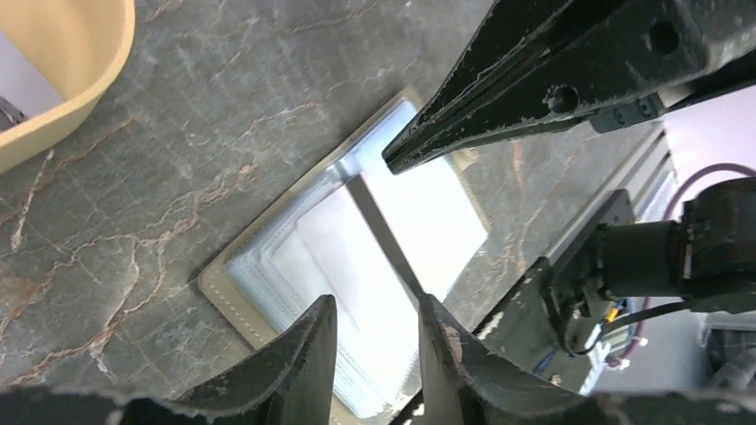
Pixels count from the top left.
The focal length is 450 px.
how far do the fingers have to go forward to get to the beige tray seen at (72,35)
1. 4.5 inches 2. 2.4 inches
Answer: 2
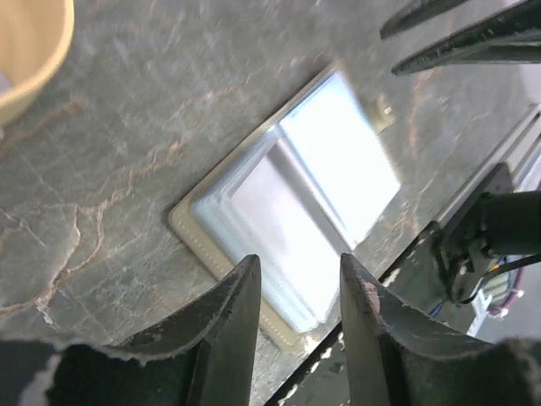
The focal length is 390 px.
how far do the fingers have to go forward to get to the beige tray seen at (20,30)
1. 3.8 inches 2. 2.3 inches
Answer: 2
